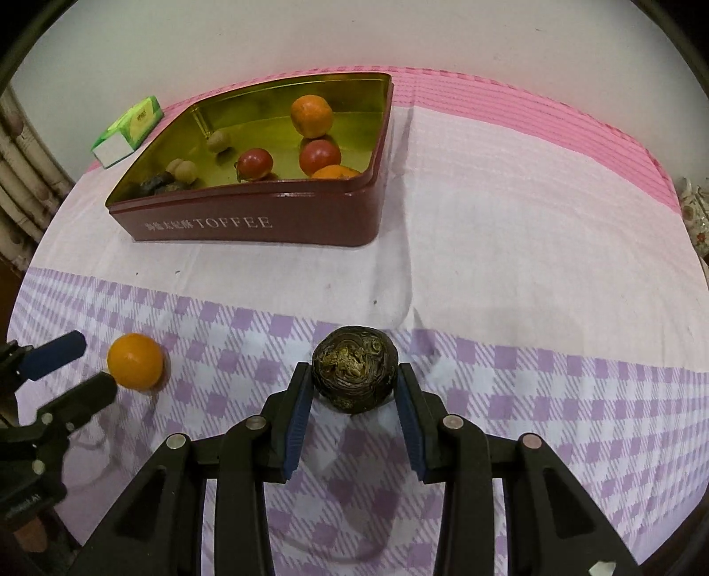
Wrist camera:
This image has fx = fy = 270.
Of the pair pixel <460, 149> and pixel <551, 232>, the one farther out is pixel <460, 149>.
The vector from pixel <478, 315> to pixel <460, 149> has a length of 157 mm.
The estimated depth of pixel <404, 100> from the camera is 247 mm.
